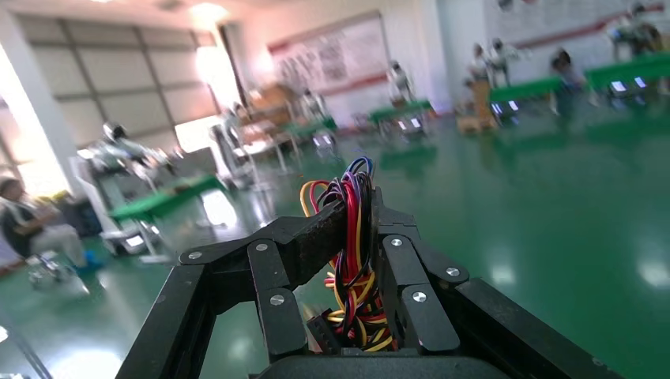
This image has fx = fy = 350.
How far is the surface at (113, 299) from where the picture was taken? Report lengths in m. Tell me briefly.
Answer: It's about 3.14 m away.
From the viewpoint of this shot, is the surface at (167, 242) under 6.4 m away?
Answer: yes
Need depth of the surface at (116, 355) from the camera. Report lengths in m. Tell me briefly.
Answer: About 2.34 m.
